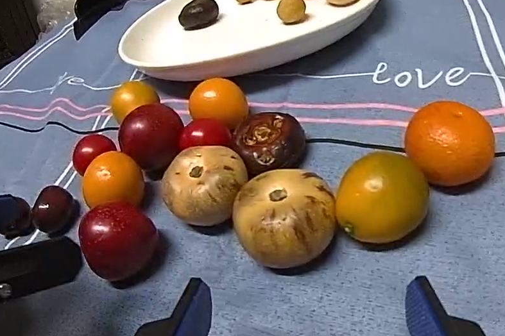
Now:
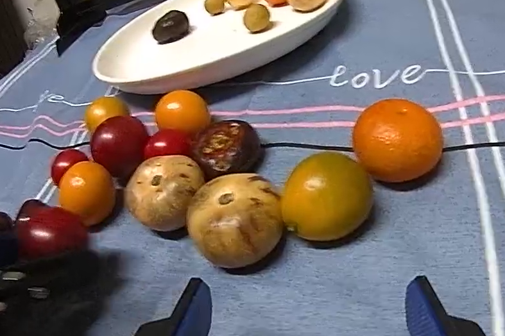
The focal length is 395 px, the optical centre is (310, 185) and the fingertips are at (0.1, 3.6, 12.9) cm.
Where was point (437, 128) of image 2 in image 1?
[491, 133]
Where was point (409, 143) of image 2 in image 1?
[466, 147]
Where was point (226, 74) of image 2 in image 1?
[261, 65]
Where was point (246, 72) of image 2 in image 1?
[282, 63]
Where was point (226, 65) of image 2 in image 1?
[261, 56]
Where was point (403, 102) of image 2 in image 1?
[457, 105]
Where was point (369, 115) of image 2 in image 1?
[424, 116]
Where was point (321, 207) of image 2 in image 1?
[381, 208]
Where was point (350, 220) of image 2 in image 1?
[407, 223]
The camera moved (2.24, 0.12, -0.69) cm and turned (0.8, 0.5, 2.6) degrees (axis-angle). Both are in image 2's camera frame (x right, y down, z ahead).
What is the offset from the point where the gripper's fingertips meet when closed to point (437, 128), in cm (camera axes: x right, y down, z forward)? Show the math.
Match in image 1: (491, 133)
Lens distortion: too large to triangulate
Depth ≈ 18.1 cm
Right of the camera ≈ 6.1 cm
Down from the camera ≈ -2.7 cm
Offset = (right, down, depth) - fingertips = (6.1, -2.7, 18.1) - (0.1, 3.6, 12.9) = (6.0, -6.3, 5.2) cm
Between the fingers? no
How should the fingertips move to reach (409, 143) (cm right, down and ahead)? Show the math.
Match in image 1: (466, 147)
Lens distortion: too large to triangulate
Depth ≈ 17.4 cm
Right of the camera = (x - centre x) × depth / focal length = (409 - 310) × 17.4 / 395 = 4.4 cm
Down from the camera = (y - centre y) × depth / focal length = (143 - 185) × 17.4 / 395 = -1.9 cm
Offset = (right, down, depth) - fingertips = (4.4, -1.9, 17.4) - (0.1, 3.6, 12.9) = (4.3, -5.5, 4.5) cm
Between the fingers? no
